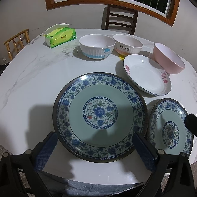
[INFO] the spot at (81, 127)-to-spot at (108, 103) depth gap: 3.3 cm.
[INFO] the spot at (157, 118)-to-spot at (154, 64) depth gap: 9.2 cm.
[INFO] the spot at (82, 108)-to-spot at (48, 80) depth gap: 4.2 cm.
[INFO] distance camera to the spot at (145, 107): 18.5 cm.
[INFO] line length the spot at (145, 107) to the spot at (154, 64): 20.0 cm.
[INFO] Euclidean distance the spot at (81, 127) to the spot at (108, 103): 7.9 cm.
